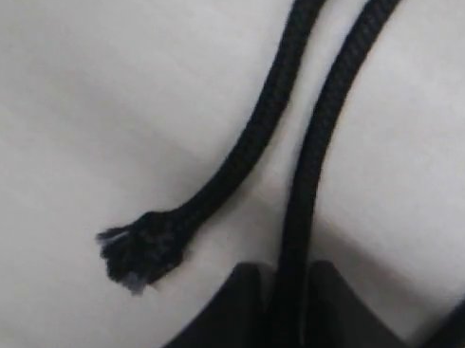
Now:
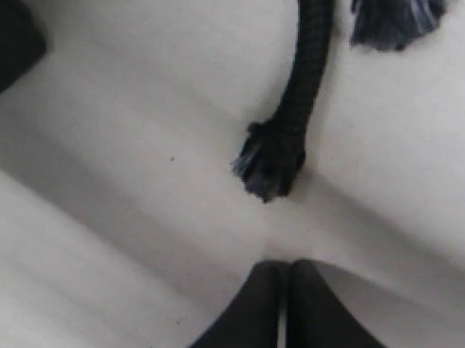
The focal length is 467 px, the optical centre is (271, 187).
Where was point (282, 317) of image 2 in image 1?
on the gripper
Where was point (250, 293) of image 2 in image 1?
on the gripper
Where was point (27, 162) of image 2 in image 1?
out of view
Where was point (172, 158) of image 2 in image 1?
out of view
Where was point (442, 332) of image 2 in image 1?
out of view
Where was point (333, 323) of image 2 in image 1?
on the gripper
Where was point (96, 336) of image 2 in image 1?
out of view
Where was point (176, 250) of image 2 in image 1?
out of view
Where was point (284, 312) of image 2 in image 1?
on the gripper
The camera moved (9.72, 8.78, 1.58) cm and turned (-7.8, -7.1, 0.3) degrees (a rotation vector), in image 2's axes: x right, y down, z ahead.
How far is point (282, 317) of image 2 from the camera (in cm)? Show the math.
Match in image 1: it moves with the camera, so can't triangulate
Depth ≈ 12.2 cm
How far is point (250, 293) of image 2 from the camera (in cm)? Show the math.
Match in image 1: it moves with the camera, so can't triangulate
Depth ≈ 9.7 cm
